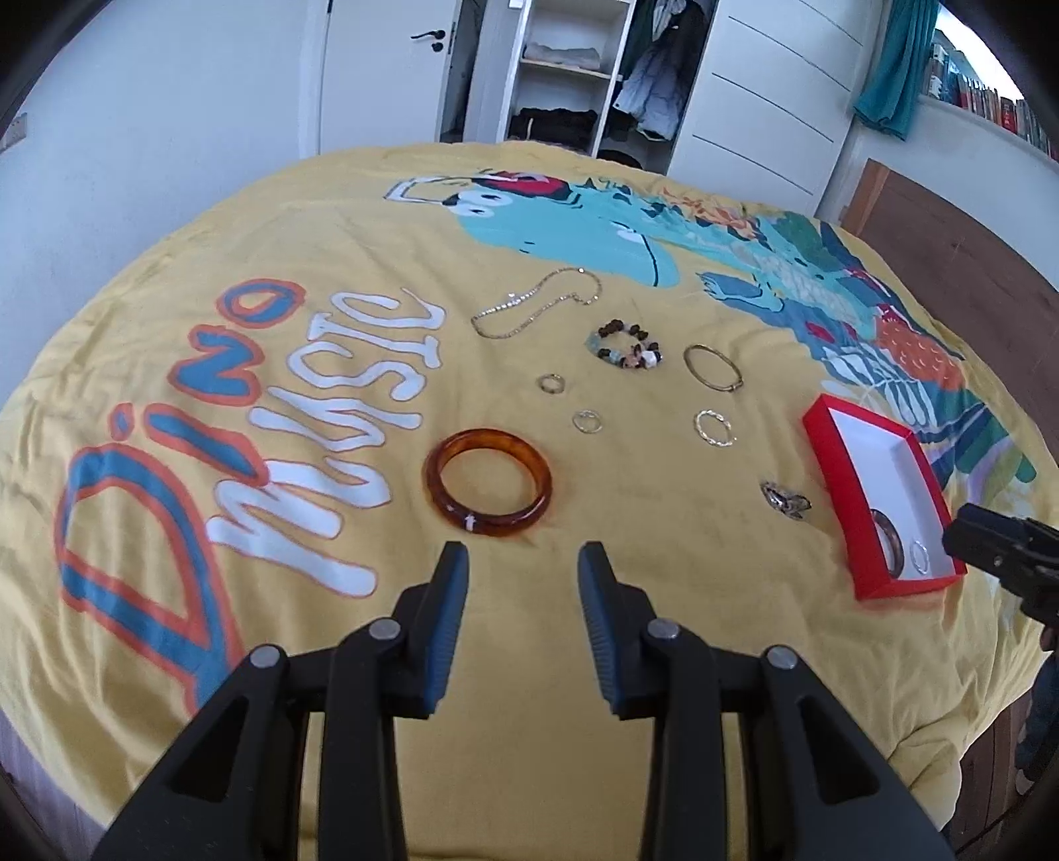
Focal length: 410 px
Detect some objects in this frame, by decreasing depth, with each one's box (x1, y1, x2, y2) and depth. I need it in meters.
- colorful stone bracelet: [586, 319, 663, 369], 0.355 m
- small ring: [536, 374, 566, 395], 0.319 m
- small ring: [573, 410, 603, 434], 0.298 m
- silver brooch: [760, 481, 811, 521], 0.279 m
- brown amber bangle: [424, 429, 552, 536], 0.218 m

